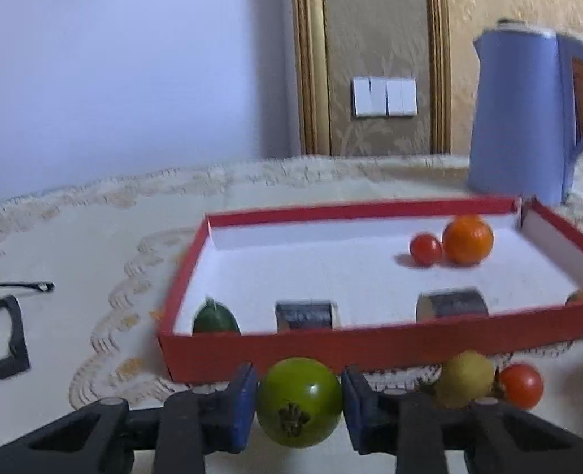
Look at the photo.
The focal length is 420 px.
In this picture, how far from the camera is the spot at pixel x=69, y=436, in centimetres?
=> Approximately 7.5 centimetres
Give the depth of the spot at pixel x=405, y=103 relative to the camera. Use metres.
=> Approximately 0.995 metres
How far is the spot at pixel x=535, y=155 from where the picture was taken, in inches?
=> Approximately 18.0 inches
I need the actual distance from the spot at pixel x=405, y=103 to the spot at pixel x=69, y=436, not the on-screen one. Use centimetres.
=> Approximately 104.9 centimetres
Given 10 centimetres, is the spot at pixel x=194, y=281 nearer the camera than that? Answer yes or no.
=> No
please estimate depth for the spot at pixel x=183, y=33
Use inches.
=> Approximately 35.2 inches
